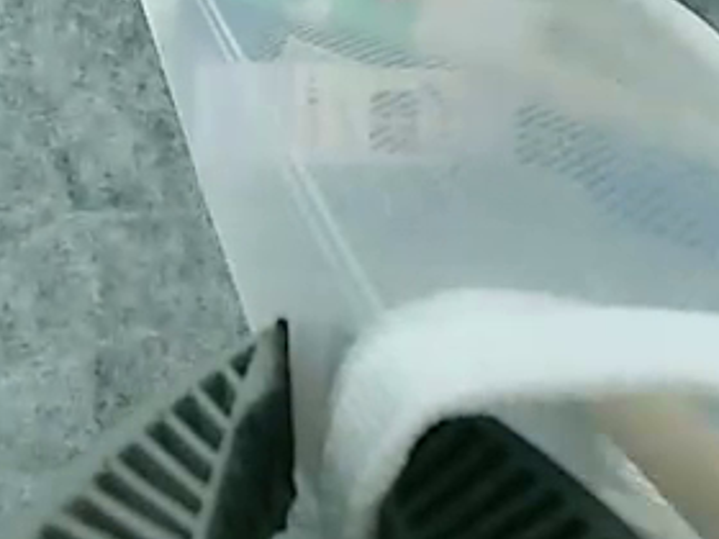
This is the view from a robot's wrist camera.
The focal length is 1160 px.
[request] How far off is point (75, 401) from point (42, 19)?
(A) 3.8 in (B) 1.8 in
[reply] A
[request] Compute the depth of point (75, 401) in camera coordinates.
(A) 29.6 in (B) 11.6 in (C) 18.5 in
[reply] B
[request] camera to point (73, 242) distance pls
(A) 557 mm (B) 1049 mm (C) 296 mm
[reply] C
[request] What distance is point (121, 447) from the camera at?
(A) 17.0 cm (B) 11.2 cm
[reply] B
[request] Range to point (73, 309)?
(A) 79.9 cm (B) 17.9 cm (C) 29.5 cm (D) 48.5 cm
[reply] C
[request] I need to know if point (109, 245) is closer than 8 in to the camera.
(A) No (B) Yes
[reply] A
